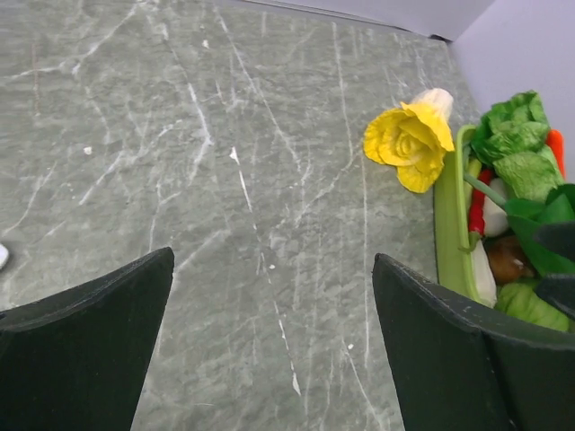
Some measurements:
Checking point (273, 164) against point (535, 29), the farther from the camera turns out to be point (535, 29).
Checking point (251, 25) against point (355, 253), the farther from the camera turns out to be point (251, 25).
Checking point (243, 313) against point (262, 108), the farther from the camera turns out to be point (262, 108).
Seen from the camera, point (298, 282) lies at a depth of 45.0 cm.
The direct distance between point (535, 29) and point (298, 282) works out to 71.8 cm.
